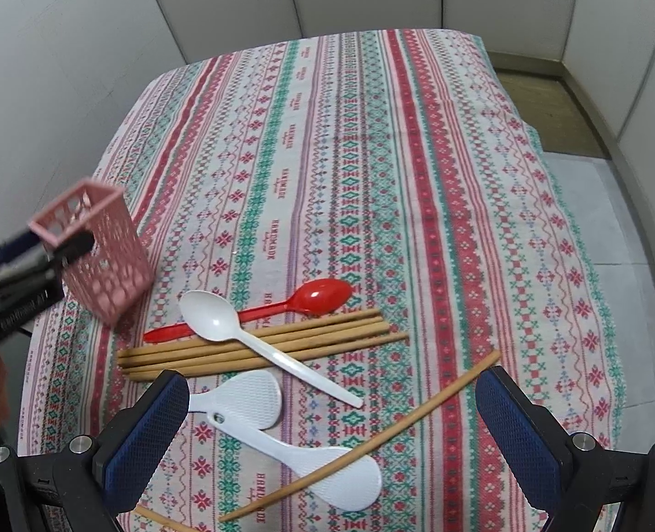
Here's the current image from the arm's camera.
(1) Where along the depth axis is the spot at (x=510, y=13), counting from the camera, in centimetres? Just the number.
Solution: 58.0
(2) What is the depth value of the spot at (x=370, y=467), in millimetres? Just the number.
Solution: 185
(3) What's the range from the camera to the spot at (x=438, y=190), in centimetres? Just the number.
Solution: 27.8
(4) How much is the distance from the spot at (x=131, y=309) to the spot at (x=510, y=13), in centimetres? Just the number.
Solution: 107.1
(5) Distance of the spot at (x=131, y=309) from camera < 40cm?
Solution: Yep
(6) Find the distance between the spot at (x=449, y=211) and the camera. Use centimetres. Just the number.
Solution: 26.6
